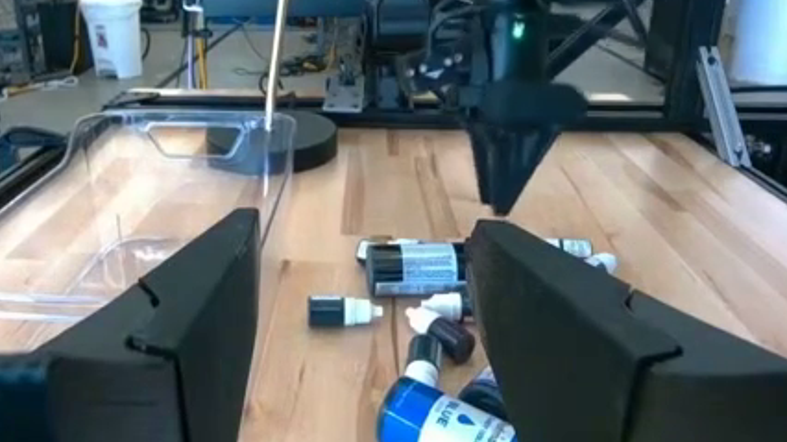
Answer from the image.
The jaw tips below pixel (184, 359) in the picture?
no
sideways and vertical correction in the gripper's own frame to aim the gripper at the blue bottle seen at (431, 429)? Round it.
4 centimetres right, 15 centimetres down
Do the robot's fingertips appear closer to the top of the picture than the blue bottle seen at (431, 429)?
yes
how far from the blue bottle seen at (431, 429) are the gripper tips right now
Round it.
19 centimetres
